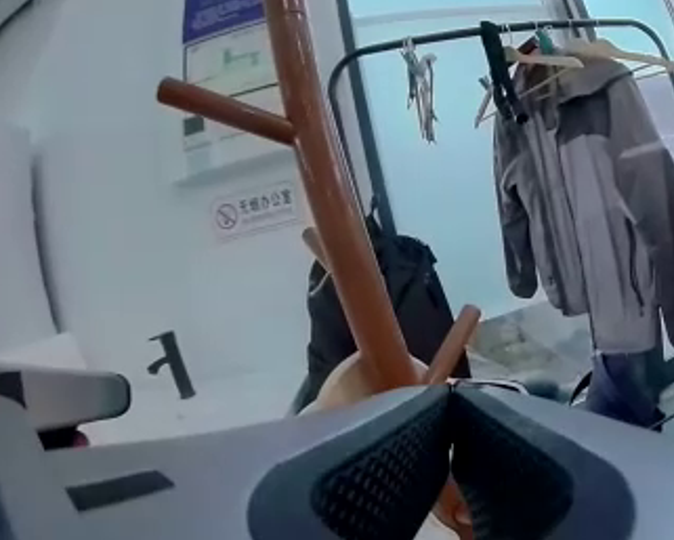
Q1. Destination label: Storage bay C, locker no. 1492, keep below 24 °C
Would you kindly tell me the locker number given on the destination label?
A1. The locker number is 1492.

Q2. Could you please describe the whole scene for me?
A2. The view is of an indoor space with pale walls and a brown wooden stand with pegs in the middle. Behind it, a grey jacket hangs on a black metal rail beside glass panels, and a dark bag is partly hidden by the stand. Two dark, textured gripper fingers reach in from the bottom edge.

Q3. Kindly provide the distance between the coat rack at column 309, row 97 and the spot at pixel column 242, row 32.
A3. 80.9 cm

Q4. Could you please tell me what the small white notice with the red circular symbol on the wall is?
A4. It is a no-smoking sign with Chinese writing on it.

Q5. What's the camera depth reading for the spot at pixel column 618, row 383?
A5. 82.6 cm

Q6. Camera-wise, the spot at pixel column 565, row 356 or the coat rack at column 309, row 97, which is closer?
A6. The coat rack at column 309, row 97

